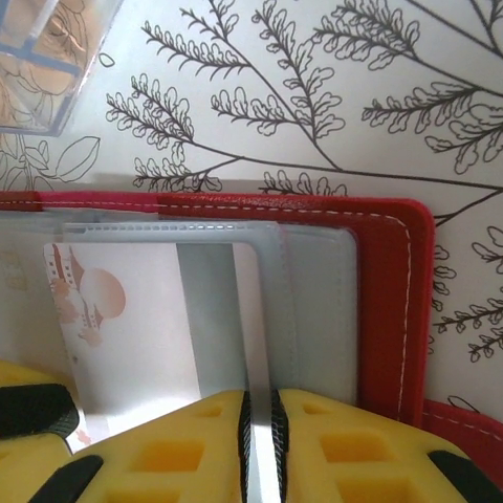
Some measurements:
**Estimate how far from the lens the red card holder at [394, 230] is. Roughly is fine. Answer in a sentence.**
The camera is separated from the red card holder at [394, 230] by 71 mm.

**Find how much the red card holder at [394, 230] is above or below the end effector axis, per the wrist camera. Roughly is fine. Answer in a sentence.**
The vertical component of the red card holder at [394, 230]'s offset from the gripper axis, in the wrist image, is 45 mm up.

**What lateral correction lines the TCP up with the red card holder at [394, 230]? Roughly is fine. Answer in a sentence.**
Compared with the fingertips, the red card holder at [394, 230] sits off to the side by 22 mm to the right.

